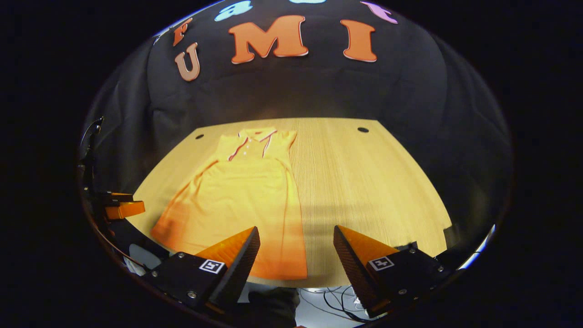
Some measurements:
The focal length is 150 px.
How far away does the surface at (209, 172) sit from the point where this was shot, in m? 0.39 metres
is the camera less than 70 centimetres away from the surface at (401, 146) Yes
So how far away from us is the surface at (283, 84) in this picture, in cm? 56 centimetres
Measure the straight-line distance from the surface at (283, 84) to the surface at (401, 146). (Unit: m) 0.58 metres
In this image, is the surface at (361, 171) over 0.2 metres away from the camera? Yes
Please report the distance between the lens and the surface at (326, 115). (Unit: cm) 68 centimetres
